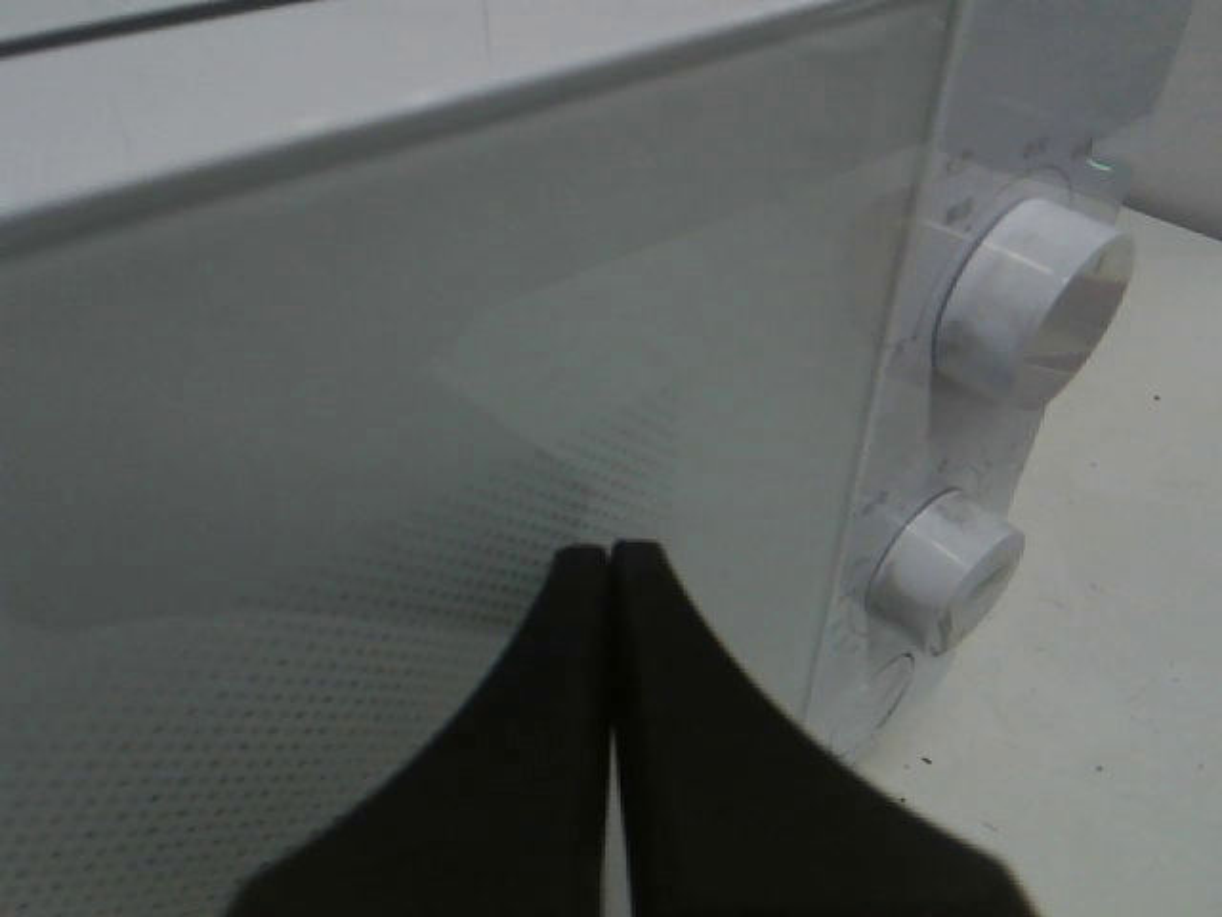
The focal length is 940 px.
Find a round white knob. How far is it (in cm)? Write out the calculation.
Location: (1033, 300)
Opposite edges: (986, 394), (1077, 213)
Span in the image = sqrt((1077 - 986)^2 + (394 - 213)^2) = 203 px
True span ≈ 3.4 cm
Depth = focal length * true span / span in the image = 940 * 3.4 / 203 = 15.7 cm
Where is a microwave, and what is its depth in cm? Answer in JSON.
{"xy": [401, 300], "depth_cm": 8.8}
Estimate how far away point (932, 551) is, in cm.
20.5
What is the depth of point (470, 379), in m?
0.098
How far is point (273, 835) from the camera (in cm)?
11.3
